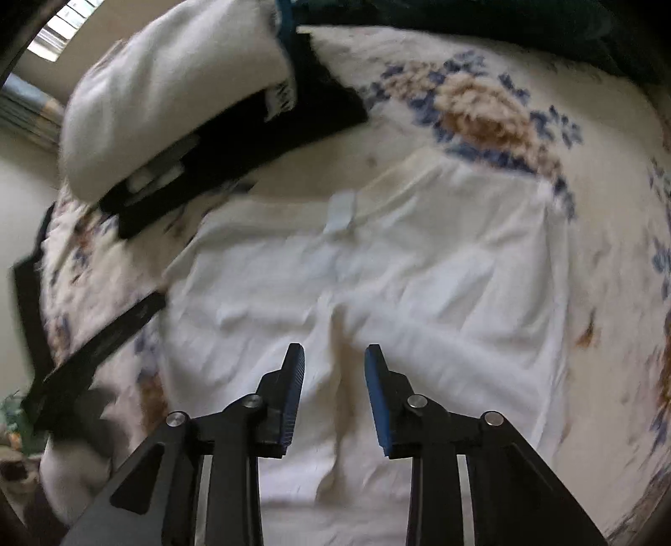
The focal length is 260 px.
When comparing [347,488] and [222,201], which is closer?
[347,488]

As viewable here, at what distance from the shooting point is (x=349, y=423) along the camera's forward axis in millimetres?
169

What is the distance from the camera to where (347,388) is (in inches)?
6.84

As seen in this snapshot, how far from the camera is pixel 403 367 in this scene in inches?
6.54

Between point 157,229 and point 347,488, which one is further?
point 157,229

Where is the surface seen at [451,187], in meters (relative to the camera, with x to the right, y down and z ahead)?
(0.095, -0.079, 0.184)

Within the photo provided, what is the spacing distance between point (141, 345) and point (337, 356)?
0.727 ft

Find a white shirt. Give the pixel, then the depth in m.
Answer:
(378,269), 0.188 m

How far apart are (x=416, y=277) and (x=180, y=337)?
214mm

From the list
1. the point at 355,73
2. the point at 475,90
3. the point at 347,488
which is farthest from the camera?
the point at 355,73

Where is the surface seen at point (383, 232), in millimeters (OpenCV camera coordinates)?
(37, -39, 193)

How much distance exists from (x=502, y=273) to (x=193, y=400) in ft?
0.919

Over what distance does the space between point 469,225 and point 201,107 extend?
0.258 metres

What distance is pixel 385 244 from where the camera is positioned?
0.626ft

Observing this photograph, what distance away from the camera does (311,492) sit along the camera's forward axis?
0.500 feet

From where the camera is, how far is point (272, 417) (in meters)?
0.074

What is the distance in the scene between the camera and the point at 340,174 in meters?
0.210

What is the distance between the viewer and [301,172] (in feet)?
0.720
